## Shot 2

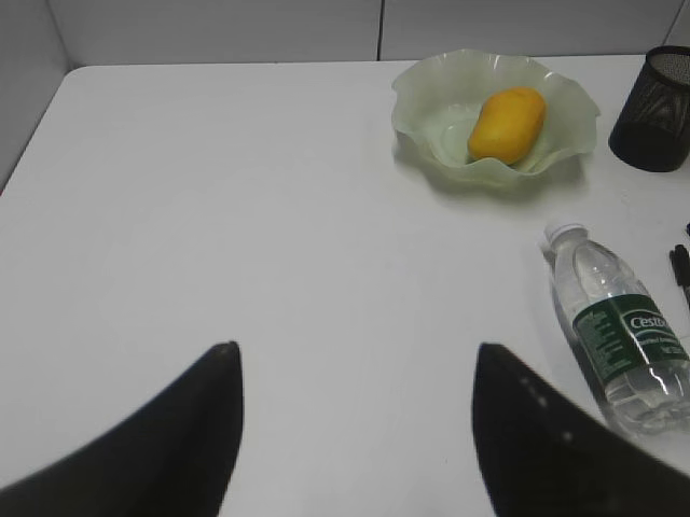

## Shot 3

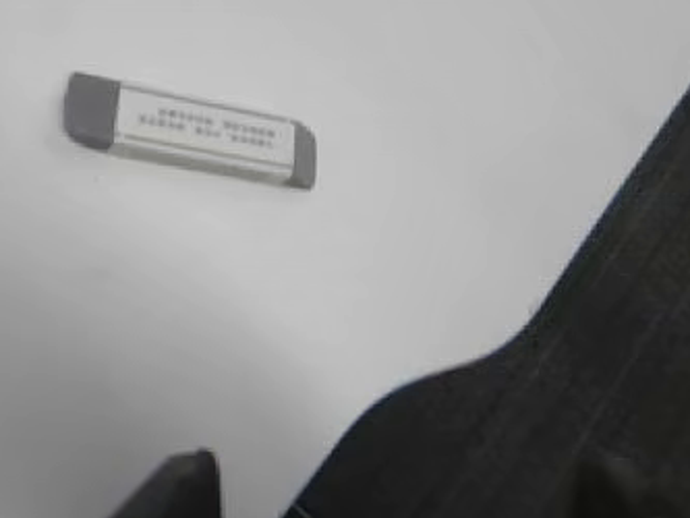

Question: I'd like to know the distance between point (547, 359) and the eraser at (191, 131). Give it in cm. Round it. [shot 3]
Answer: Roughly 95 cm

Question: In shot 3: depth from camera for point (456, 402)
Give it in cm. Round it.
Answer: Roughly 109 cm

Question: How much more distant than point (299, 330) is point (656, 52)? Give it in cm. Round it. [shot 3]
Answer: Roughly 7 cm

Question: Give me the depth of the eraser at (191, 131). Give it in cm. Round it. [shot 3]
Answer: Roughly 25 cm

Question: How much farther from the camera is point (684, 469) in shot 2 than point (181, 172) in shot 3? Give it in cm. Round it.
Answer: 10 cm

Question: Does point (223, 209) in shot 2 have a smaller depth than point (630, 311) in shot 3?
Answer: Yes

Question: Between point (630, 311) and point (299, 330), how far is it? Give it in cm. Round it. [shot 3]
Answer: Roughly 102 cm

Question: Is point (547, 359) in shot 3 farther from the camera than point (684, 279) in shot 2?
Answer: Yes

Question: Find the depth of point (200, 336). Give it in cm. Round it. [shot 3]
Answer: Roughly 25 cm

